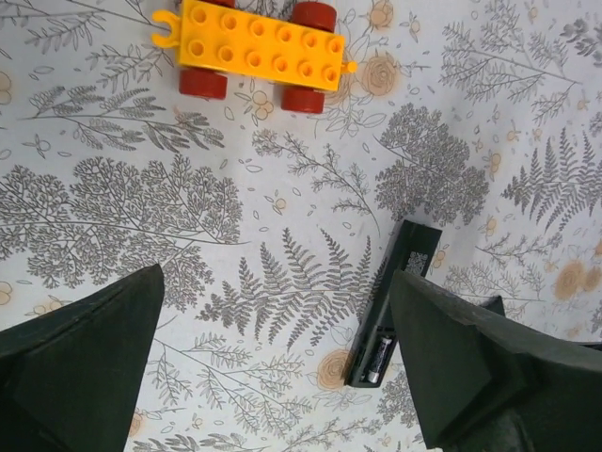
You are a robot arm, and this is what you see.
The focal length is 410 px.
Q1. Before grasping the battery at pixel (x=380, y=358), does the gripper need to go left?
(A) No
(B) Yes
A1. A

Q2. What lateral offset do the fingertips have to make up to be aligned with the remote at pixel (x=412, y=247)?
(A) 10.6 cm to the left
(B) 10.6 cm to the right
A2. B

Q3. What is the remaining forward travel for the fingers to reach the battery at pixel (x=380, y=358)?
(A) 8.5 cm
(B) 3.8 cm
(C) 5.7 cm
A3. C

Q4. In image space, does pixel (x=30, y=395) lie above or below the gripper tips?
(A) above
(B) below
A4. B

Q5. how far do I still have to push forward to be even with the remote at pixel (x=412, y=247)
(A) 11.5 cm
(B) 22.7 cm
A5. A

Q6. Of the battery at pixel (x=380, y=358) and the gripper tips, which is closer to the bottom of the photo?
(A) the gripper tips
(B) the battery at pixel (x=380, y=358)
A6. B

